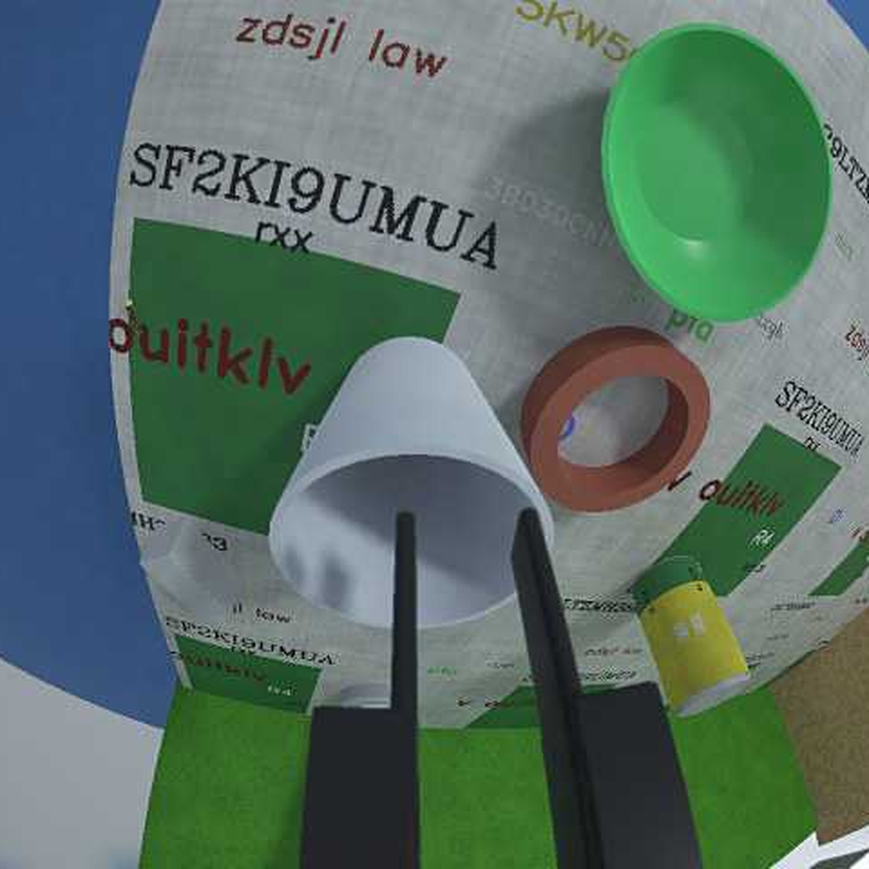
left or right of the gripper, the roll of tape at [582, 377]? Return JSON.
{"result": "right"}
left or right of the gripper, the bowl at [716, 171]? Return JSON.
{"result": "right"}
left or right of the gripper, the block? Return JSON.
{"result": "left"}
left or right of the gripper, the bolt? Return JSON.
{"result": "left"}
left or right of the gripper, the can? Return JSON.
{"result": "right"}
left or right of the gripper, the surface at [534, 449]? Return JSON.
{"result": "right"}
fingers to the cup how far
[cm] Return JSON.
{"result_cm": 10.3}
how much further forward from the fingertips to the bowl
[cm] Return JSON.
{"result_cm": 12.0}
